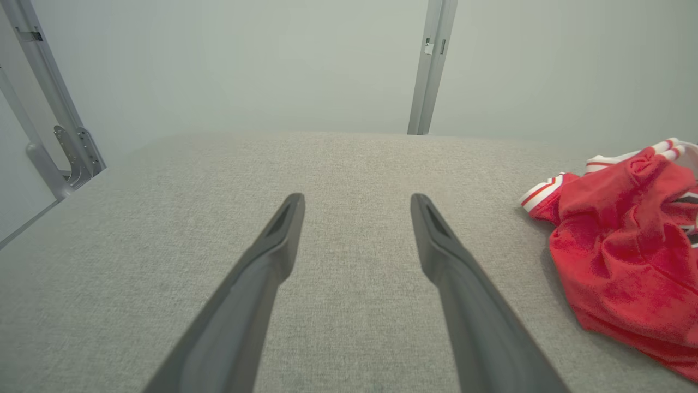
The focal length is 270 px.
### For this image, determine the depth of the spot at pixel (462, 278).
I'd estimate 7 centimeters.

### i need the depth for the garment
18 centimeters, roughly.

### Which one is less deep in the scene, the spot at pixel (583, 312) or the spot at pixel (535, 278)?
Pretty sure it's the spot at pixel (583, 312).

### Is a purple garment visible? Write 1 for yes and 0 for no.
0

